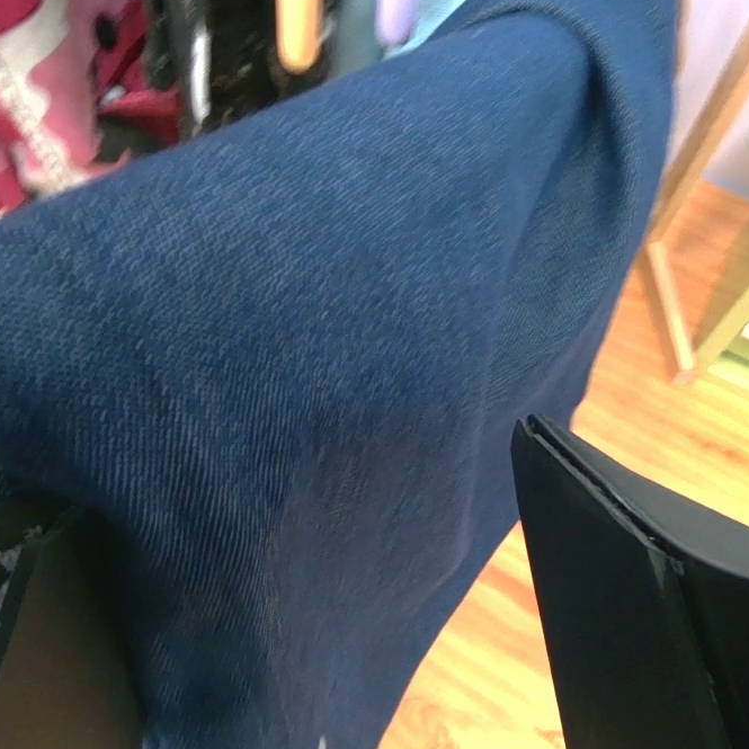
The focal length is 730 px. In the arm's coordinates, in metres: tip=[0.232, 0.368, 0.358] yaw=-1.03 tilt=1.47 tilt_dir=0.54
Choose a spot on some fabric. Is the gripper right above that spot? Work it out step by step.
Fabric: pixel (242, 345)
Going straight down, the gripper lands at: (352, 433)
Gap right in the picture ≈ -0.016 m
Gap up in the picture ≈ -0.013 m (measured in the arm's xy plane; from this camera angle, the point appears above the landing spot)
Picture right, in the arm's axes = (cos(yaw), sin(yaw)) = (cos(-1.03), sin(-1.03)) = (0.515, -0.857)
Picture up, in the arm's axes = (-sin(yaw), cos(yaw)) = (0.857, 0.515)
Move = gap right × picture right + gap up × picture up = -0.016 × (0.515, -0.857) + (-0.013) × (0.857, 0.515) = (-0.019, 0.007) m
Target = tip + move = (0.232, 0.368) + (-0.019, 0.007) = (0.213, 0.375) m
Distance to move = √((-0.019)² + 0.007²) = 0.02025 m
Lined up (within 0.02 m)? 0.02025 ≥ 0.02, so no
